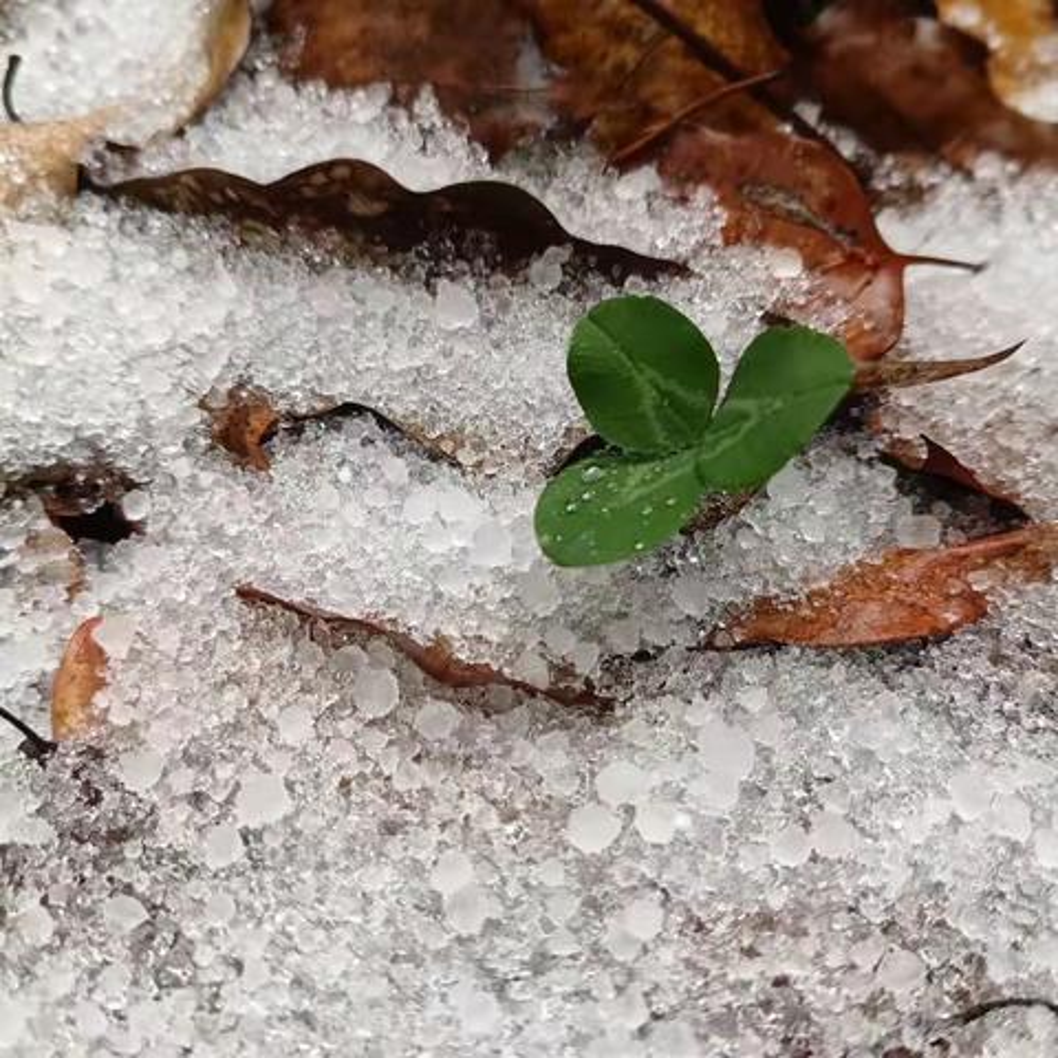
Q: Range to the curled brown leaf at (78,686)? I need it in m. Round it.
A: 0.30 metres
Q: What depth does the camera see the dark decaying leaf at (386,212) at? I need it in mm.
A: 307 millimetres
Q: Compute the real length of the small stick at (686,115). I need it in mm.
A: 26 millimetres
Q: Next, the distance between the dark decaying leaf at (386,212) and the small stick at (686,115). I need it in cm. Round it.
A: 4 centimetres
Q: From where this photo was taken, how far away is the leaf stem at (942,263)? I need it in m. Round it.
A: 0.31 metres
